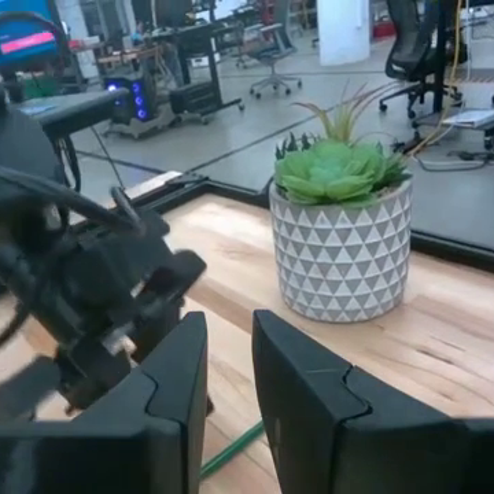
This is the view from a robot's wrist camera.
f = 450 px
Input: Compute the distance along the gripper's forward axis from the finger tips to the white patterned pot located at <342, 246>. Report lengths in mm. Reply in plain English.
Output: Only counting the approach direction, the white patterned pot located at <342, 246> is forward of the fingertip plane by 276 mm.
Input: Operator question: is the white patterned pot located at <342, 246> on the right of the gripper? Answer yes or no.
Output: Yes.
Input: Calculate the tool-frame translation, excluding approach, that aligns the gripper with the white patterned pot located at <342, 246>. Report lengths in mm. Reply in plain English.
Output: To line the gripper up with the white patterned pot located at <342, 246> in its own frame, it should move 127 mm to the right and 82 mm down.
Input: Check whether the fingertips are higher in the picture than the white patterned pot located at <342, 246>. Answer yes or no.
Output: No.
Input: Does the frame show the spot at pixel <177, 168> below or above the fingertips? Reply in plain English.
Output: In the frame, the spot at pixel <177, 168> is above the fingertips.
